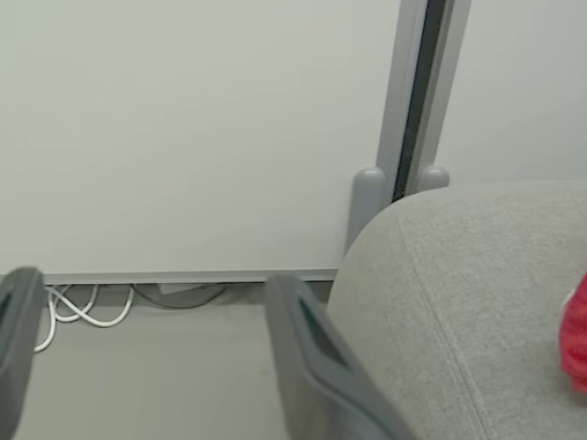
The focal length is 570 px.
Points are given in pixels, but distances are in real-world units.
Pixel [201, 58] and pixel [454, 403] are 49cm apart.
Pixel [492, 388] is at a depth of 31cm.
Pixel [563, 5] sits 70cm from the camera.
